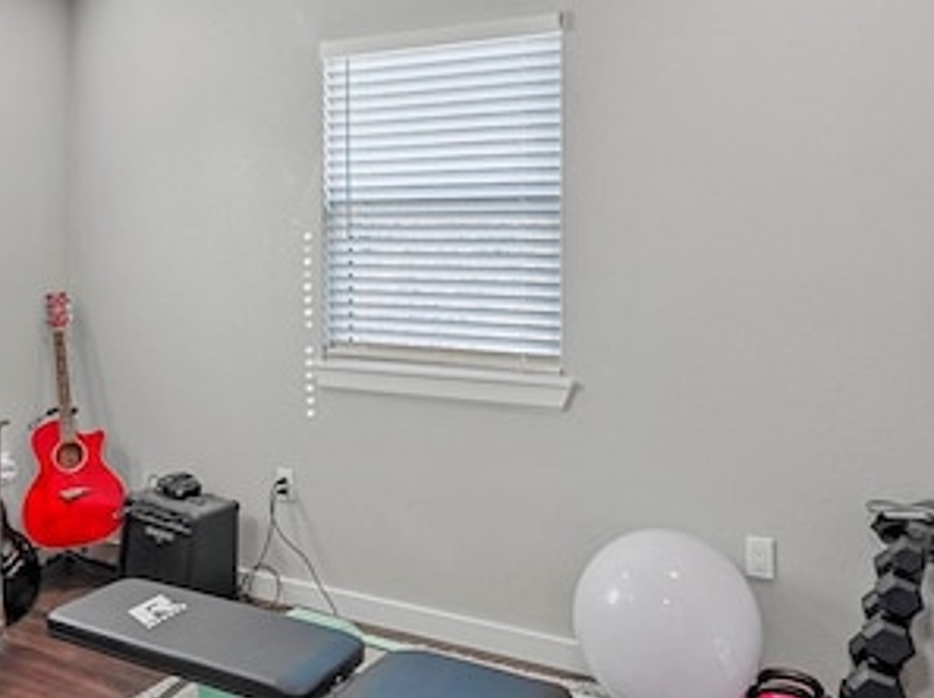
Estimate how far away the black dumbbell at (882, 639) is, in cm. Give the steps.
Opposite edges: (849, 644), (914, 644)
Physical size: about 16.7 cm
Apparent size = 914 - 849 = 65 px
Focal length: about 910 px
Distance = focal length * physical size / apparent size = 910 * 16.7 / 65 = 233.8 cm
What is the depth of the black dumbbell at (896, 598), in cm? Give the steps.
Opposite edges: (863, 598), (922, 598)
Physical size: about 15.1 cm
Apparent size = 922 - 863 = 59 px
Distance = focal length * physical size / apparent size = 910 * 15.1 / 59 = 232.9 cm
